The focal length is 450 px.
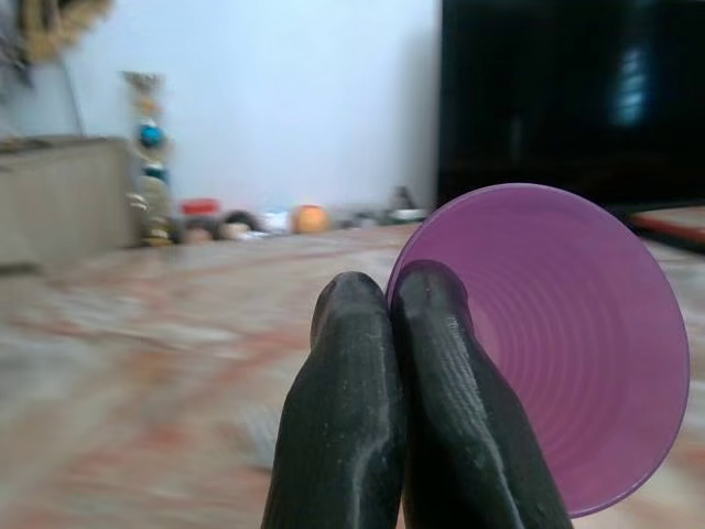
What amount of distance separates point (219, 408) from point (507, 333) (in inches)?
10.10

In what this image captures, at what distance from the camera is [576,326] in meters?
0.128

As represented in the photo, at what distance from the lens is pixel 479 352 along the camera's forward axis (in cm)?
6.8

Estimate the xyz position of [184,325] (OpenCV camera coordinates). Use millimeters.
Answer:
(-183, 68, 461)

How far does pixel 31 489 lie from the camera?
262 mm

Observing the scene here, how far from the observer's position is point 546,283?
5.18 inches

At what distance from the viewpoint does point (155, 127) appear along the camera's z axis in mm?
1175

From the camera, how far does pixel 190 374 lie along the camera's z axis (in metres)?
0.374

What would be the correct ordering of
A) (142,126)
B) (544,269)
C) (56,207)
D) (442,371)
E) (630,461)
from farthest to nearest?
(142,126)
(56,207)
(544,269)
(630,461)
(442,371)

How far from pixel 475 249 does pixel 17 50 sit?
1.349 meters

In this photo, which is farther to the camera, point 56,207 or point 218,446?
point 56,207

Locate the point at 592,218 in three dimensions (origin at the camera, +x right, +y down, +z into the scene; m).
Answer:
(0.062, -0.011, 0.117)

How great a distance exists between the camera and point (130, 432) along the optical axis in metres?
0.307

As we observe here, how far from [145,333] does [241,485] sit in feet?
0.816

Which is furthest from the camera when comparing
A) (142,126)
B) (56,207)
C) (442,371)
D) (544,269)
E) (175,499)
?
(142,126)

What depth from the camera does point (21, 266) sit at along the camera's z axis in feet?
2.443

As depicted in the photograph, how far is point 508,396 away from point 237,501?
236mm

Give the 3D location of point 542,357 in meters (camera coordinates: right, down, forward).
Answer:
(0.056, 0.029, 0.134)

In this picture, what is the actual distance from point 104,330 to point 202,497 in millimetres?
280

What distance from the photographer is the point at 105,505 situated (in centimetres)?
24.8

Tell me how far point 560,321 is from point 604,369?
18 millimetres

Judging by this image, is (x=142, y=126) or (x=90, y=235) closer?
(x=90, y=235)

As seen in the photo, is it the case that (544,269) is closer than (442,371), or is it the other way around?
(442,371)
